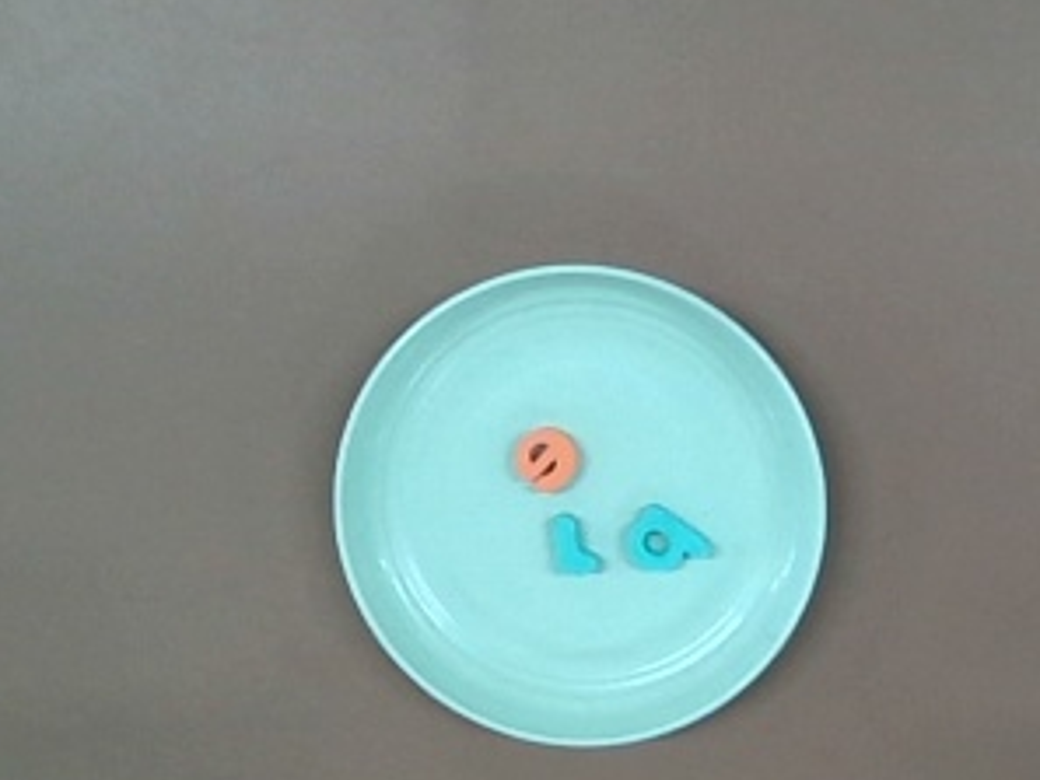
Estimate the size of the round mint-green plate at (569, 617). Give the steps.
Actual size ≈ 19.7 cm
Edge pixels: (337, 505), (824, 505)
Size in the image = 824 - 337 = 487 px
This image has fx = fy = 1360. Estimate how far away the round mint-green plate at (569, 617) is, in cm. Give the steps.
Distance = focal length · actual size / size in the image = 1360 · 19.7 / 487 = 55.0 cm
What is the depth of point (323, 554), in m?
0.58
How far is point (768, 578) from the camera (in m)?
0.56
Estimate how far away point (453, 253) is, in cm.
55.5
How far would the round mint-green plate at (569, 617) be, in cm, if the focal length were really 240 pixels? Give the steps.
Distance = focal length · actual size / size in the image = 240 · 19.7 / 487 = 9.7 cm
